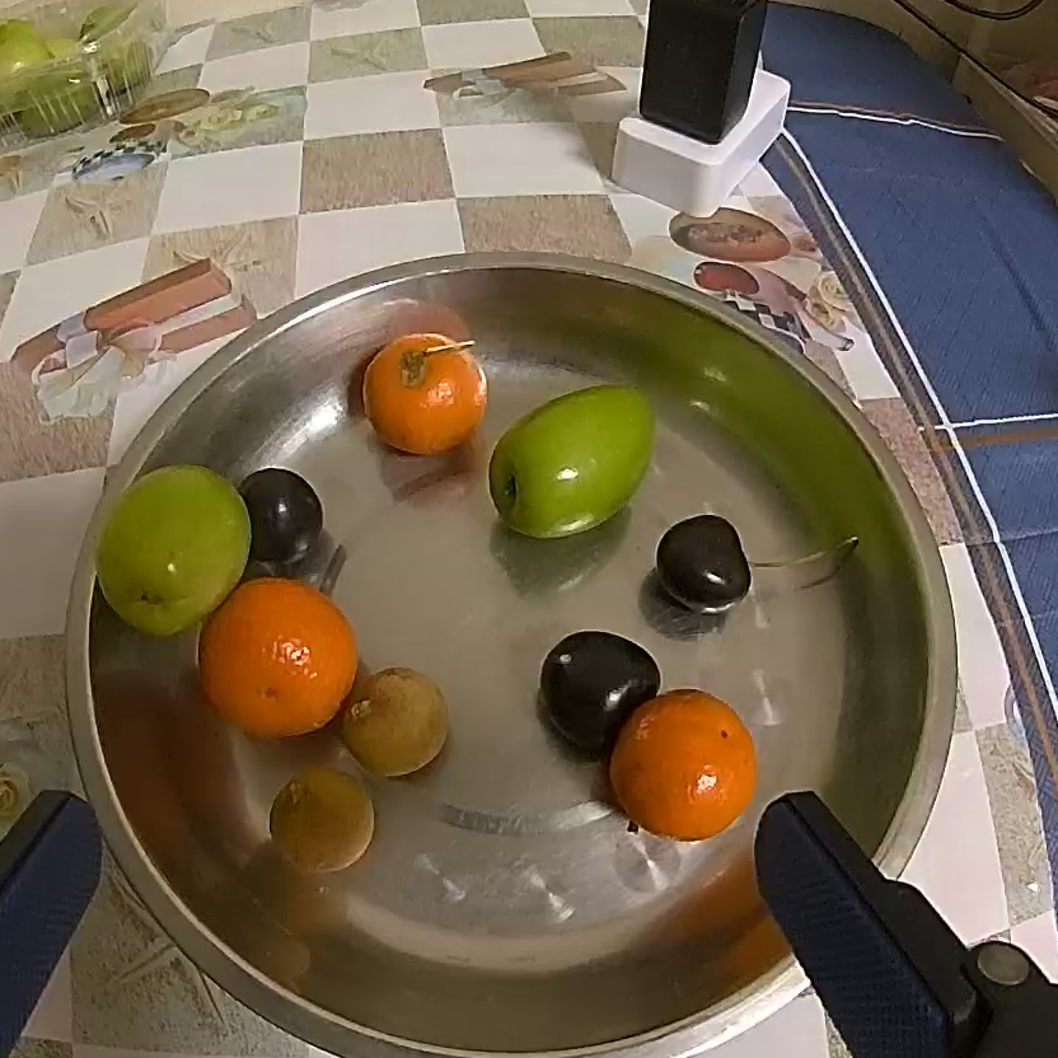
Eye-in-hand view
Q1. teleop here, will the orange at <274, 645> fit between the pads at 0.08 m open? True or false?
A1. True.

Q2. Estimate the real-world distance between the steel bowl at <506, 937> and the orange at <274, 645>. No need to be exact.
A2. 0.09 m.

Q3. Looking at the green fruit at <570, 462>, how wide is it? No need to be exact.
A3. 0.05 m.

